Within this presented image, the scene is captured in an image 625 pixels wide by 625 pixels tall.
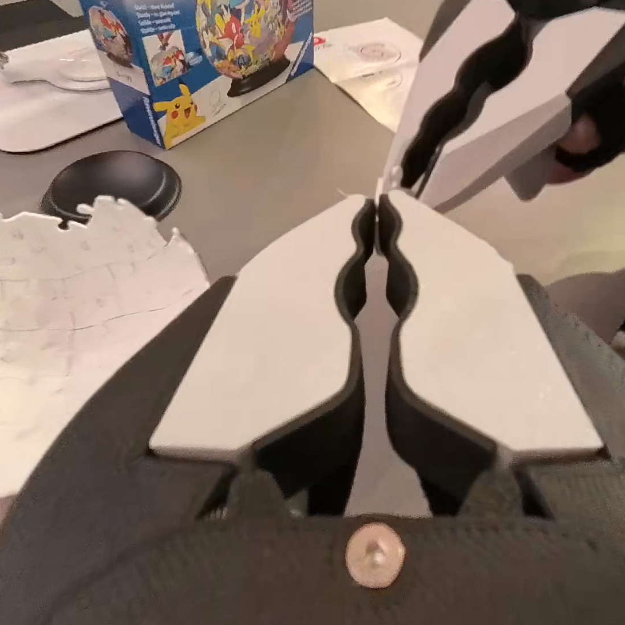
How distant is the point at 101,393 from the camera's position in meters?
0.079

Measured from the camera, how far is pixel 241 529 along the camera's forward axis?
0.188 ft

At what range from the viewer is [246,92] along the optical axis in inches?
15.99

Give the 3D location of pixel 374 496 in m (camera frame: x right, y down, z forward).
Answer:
(0.031, 0.083, 0.232)

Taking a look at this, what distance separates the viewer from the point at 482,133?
0.452 feet

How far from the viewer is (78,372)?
0.885 feet

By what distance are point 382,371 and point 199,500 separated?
209 millimetres

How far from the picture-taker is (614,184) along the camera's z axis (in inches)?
13.71

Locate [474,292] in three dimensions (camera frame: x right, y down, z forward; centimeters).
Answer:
(3.2, -0.4, 8.7)

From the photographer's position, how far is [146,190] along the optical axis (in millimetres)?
334

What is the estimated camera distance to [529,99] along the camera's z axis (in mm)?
134

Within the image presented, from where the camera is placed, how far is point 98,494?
67mm

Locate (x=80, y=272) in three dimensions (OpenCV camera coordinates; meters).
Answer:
(-0.121, -0.025, 0.266)

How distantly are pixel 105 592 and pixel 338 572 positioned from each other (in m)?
0.023
